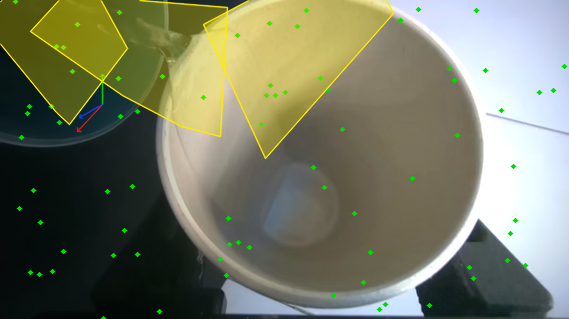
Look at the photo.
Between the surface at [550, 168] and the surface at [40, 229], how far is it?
573 mm
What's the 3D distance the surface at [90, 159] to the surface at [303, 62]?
195 mm
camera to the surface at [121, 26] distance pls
106 mm
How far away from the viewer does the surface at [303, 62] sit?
100 mm
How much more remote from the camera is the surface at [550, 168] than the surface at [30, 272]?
201 mm
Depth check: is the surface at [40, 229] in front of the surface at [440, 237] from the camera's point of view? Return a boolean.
false
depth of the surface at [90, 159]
217 mm
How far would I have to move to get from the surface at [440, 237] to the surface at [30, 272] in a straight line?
250 mm
